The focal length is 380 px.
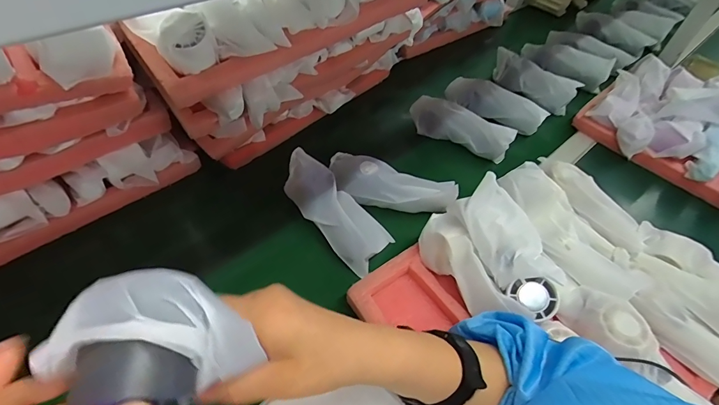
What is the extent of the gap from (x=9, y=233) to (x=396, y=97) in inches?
28.67

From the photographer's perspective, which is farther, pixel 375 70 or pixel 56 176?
pixel 375 70

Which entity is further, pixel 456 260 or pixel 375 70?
pixel 375 70

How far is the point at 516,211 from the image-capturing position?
1.525ft

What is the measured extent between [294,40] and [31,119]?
31.5cm

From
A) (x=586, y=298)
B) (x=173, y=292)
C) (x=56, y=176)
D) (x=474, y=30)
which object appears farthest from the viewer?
(x=474, y=30)

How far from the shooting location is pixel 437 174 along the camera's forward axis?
29.94 inches

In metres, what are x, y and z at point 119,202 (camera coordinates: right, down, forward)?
(-0.339, 0.000, 0.538)

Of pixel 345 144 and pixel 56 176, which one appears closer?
pixel 56 176

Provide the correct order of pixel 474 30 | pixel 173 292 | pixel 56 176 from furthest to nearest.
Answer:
pixel 474 30 > pixel 56 176 > pixel 173 292

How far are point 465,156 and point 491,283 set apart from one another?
33.2 cm

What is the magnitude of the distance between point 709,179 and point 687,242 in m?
0.226

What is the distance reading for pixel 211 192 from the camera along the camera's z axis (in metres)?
0.739

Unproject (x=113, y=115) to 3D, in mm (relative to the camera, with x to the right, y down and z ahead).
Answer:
(-301, -107, 468)

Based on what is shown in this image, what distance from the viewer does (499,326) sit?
1.187 feet

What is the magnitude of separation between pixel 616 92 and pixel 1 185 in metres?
0.976

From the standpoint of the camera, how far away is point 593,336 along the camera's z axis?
43.2cm

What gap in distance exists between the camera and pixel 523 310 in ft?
1.353

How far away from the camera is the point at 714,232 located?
0.686m

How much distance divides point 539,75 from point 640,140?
0.736 feet

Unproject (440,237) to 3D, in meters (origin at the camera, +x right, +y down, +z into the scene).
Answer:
(0.100, 0.044, 0.475)

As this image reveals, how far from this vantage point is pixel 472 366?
31.8 cm

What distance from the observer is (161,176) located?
0.558 metres
